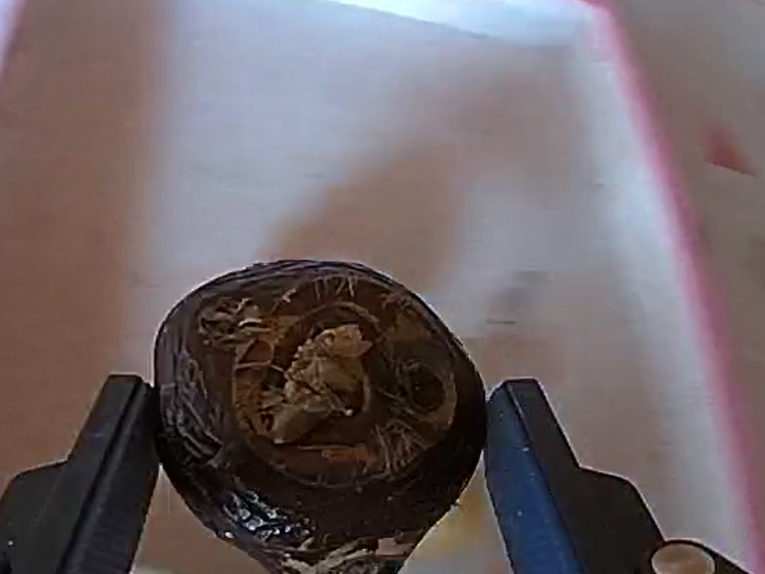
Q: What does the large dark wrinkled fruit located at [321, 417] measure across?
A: 4.6 cm
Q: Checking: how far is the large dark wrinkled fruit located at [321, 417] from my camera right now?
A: 10.7 cm
